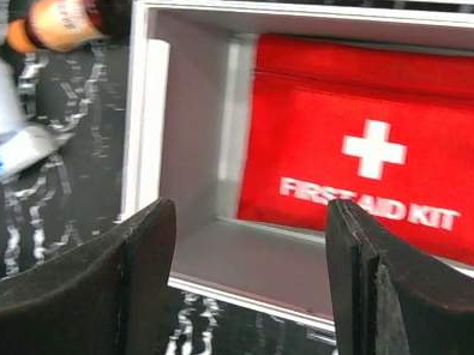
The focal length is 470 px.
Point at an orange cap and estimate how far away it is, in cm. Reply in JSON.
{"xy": [17, 37], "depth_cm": 39.4}
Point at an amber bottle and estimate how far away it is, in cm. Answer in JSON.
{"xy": [89, 11], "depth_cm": 35.7}
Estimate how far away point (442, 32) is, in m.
0.228
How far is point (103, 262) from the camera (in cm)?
8.9
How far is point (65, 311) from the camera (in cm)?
6.5
